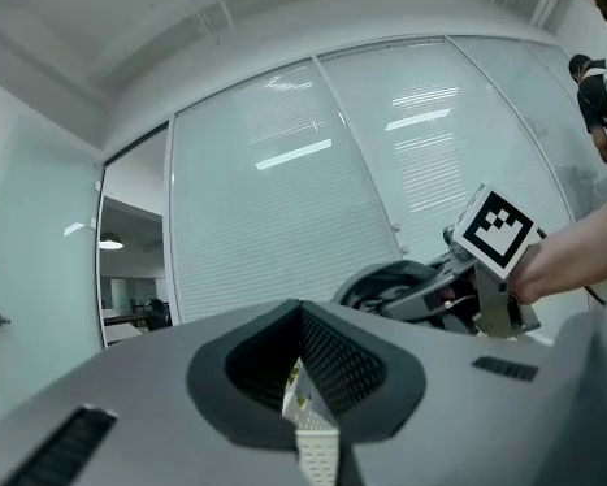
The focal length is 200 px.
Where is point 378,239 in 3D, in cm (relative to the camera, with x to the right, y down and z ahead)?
(30.6, -0.8, 77.5)

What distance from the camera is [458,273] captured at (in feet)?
0.547

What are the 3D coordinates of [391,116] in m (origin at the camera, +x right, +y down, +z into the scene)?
(0.454, -0.621, 0.805)

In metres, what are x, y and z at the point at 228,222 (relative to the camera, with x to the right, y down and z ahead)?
(-0.361, -0.090, 0.899)

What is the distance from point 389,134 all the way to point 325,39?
0.930m

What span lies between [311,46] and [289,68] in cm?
26.8

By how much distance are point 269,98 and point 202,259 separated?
0.978 m

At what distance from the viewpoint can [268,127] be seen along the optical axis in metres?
0.916

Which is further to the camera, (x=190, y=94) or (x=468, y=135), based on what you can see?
(x=190, y=94)

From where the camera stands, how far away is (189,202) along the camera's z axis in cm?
95.3

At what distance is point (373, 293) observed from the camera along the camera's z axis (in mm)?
233

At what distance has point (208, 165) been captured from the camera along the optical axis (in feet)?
3.134

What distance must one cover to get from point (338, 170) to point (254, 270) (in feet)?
1.917

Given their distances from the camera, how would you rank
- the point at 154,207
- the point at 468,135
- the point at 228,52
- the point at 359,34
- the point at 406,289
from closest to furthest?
the point at 406,289 < the point at 468,135 < the point at 359,34 < the point at 228,52 < the point at 154,207

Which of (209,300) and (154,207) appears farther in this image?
(154,207)

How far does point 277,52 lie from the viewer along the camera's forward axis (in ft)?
3.169

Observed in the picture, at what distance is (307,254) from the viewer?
0.822 m

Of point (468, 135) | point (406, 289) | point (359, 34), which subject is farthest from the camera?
point (359, 34)

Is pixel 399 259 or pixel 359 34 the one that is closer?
pixel 399 259

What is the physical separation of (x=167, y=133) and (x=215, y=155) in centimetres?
65.5

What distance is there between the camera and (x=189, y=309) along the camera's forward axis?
2.921 ft

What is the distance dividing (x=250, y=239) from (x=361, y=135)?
72.3cm

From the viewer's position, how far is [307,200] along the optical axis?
84.2 centimetres
